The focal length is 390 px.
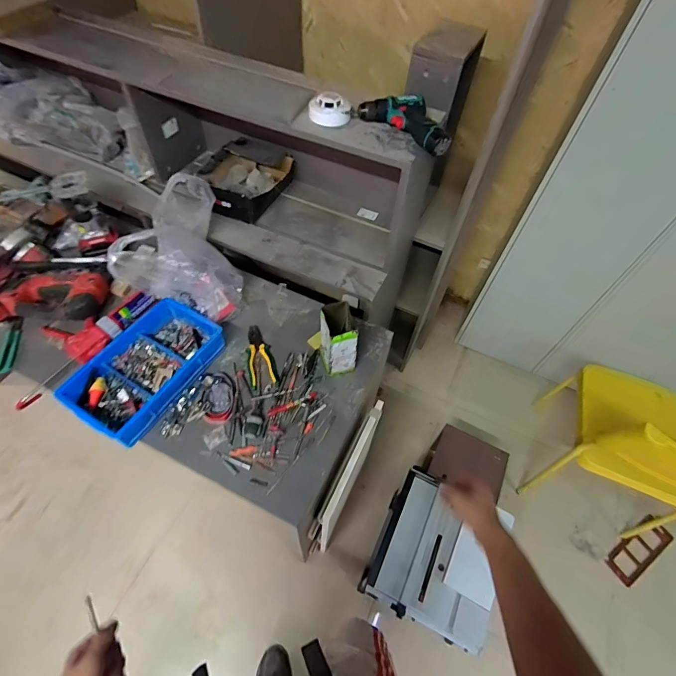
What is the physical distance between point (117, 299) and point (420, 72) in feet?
3.355

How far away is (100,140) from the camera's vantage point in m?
1.240

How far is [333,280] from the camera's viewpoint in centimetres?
108.8

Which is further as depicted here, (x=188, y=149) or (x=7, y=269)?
(x=188, y=149)

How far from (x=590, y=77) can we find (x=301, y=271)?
1.078 m

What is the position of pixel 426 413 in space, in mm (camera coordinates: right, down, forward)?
(404, 345, 1754)

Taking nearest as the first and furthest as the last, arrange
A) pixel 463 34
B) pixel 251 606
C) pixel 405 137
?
pixel 405 137, pixel 463 34, pixel 251 606

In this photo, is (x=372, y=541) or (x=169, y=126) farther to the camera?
(x=372, y=541)

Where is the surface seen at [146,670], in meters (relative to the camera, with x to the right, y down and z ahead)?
(-0.598, 1.035, 1.202)

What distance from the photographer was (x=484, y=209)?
68.62 inches

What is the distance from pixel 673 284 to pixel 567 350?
456 millimetres

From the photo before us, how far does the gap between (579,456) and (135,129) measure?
1.777 metres

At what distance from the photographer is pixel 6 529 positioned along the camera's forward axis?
138.7 centimetres

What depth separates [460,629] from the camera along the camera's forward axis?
3.645 ft

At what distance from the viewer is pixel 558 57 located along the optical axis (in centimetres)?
121.6

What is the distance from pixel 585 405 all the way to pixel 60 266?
1795 millimetres

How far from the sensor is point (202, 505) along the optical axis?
58.13 inches

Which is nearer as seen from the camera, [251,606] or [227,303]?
[227,303]

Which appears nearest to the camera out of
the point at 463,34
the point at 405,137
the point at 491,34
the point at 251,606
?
the point at 405,137

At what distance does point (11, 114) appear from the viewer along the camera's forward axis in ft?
4.235

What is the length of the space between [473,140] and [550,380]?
119.0 cm

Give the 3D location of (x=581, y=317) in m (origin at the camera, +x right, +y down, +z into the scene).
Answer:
(1.037, -0.086, 1.641)

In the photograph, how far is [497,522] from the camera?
0.574 meters
